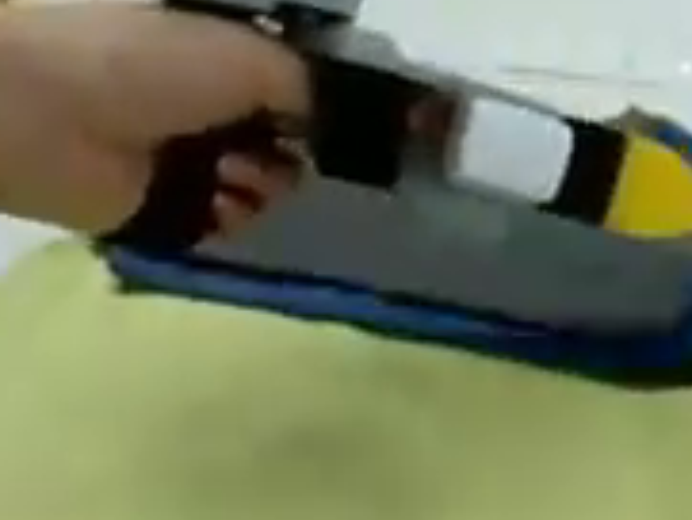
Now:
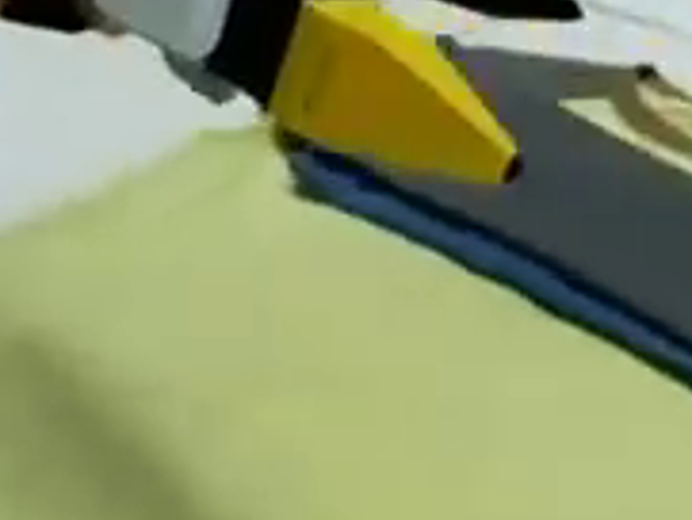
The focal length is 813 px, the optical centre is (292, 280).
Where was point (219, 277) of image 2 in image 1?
[61, 381]
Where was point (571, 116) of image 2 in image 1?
hidden
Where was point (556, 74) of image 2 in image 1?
hidden
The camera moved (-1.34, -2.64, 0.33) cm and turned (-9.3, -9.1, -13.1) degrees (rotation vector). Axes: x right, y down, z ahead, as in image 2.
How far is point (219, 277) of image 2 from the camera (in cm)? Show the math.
In image 1: (61, 381)
Lens distortion: too large to triangulate
Depth by eye ≈ 32.3 cm
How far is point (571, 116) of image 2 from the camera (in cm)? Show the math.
In image 1: hidden, so can't triangulate
Depth by eye ≈ 40.2 cm
